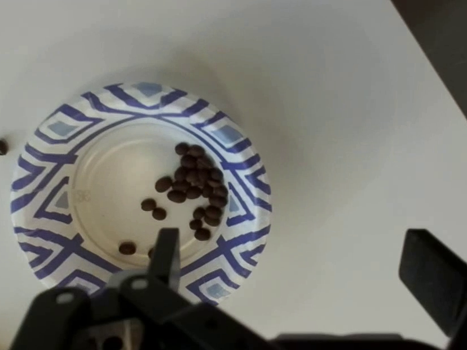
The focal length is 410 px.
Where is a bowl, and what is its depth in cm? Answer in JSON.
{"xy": [107, 174], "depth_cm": 27.1}
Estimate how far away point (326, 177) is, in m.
0.29
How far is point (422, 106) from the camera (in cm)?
27.4
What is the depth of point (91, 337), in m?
0.11
